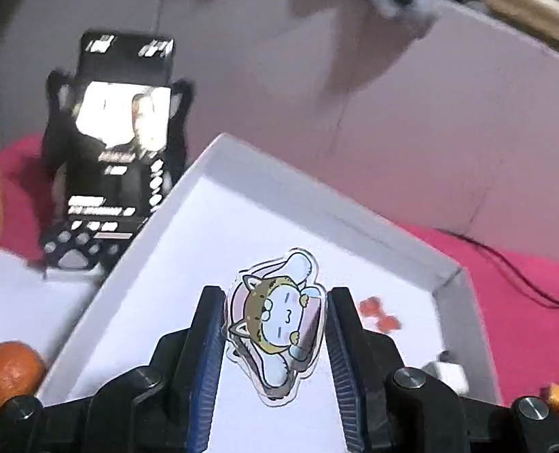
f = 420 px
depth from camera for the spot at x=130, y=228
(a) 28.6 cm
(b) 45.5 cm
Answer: (a) 28.6 cm
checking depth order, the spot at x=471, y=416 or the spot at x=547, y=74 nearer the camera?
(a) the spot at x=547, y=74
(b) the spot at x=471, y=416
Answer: (b) the spot at x=471, y=416
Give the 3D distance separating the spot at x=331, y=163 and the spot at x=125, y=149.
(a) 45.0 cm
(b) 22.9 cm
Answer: (b) 22.9 cm
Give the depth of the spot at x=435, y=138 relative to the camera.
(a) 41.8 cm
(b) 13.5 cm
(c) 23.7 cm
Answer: (a) 41.8 cm
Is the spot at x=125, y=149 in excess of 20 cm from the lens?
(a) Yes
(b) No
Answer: (a) Yes
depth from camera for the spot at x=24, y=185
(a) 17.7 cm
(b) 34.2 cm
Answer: (b) 34.2 cm
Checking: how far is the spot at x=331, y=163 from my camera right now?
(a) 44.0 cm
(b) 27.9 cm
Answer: (a) 44.0 cm
